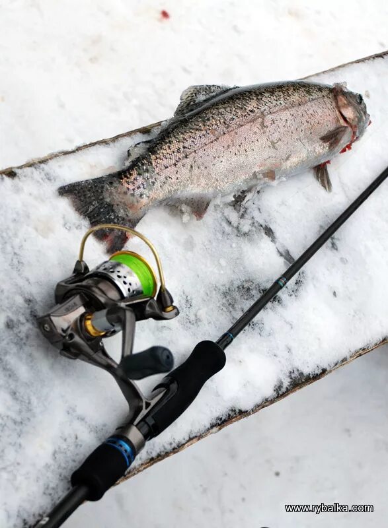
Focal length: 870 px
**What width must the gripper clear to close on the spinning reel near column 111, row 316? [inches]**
About 4.3 inches across.

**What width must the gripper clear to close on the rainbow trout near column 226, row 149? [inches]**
About 4.2 inches across.

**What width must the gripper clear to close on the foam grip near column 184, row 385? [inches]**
About 1.1 inches across.

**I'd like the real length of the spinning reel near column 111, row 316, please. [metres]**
Estimated 0.155 metres.

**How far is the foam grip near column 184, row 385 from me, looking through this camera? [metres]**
Approximately 0.713 metres.

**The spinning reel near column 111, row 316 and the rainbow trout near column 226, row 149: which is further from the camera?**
Looks like the rainbow trout.

